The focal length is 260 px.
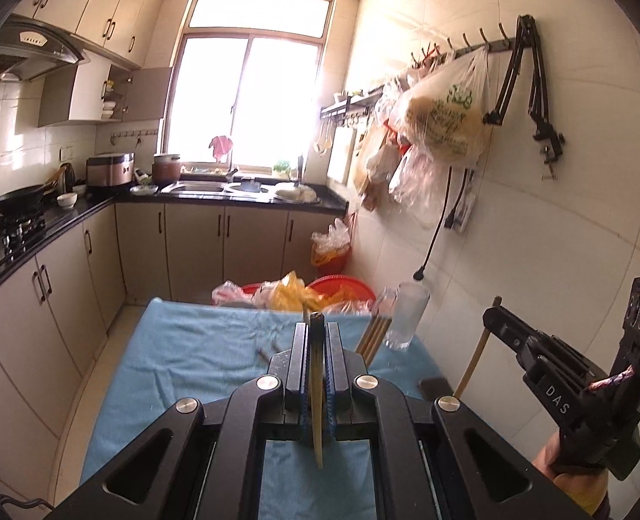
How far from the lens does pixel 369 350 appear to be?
0.357 m

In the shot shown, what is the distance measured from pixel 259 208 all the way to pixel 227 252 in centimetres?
33.8

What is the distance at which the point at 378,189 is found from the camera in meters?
1.125

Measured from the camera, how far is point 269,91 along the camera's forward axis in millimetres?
1719

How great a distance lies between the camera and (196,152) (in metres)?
1.807

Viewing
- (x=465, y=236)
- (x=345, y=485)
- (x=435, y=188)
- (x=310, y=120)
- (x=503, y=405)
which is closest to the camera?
(x=345, y=485)

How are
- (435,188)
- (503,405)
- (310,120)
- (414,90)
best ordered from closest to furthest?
(503,405) < (414,90) < (435,188) < (310,120)

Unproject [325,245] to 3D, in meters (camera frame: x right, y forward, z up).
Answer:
(0.029, 1.405, 0.079)

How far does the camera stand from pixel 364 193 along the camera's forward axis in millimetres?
1156

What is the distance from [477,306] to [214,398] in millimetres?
648

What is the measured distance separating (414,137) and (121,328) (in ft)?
5.944

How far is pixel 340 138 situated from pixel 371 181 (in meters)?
0.738

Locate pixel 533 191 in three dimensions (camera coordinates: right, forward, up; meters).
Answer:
(0.481, 0.435, 0.155)

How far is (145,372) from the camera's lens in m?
0.390

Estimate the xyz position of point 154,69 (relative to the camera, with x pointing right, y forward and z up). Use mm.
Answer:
(-1246, 1296, 1451)

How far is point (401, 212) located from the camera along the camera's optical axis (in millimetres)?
997

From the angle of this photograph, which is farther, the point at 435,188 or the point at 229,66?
the point at 229,66

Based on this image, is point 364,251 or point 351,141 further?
point 351,141

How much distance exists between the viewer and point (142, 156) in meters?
1.574

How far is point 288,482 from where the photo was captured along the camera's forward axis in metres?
0.280

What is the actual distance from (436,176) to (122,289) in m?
1.888

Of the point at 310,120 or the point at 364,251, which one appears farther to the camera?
the point at 310,120

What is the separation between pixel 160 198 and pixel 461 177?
4.812 ft
